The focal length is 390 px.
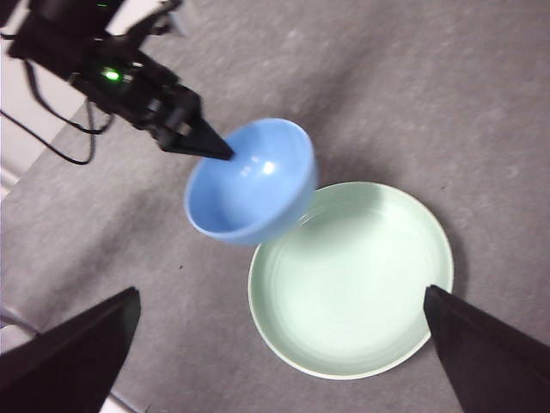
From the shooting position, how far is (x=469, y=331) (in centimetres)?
9.6

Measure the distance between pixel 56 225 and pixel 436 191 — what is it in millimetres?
565

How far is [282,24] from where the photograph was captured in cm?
67.2

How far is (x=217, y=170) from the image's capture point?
0.42 meters

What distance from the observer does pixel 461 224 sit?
1.235 feet

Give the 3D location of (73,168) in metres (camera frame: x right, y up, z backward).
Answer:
(-0.368, 0.066, -0.688)

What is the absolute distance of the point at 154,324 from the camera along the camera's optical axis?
44.9 cm

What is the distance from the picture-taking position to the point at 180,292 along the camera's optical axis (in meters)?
0.46

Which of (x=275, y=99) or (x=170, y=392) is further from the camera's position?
(x=275, y=99)

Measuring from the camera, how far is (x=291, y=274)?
40.9 centimetres

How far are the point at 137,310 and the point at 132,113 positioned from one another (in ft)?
0.85

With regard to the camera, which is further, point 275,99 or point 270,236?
point 275,99

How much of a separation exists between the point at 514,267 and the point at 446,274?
0.06 meters

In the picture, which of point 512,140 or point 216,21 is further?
point 216,21

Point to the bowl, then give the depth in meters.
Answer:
[248, 180], 0.424 meters

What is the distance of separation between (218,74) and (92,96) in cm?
36.8

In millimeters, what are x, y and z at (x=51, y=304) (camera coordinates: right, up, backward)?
(-315, -135, -532)

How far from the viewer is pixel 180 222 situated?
1.701ft
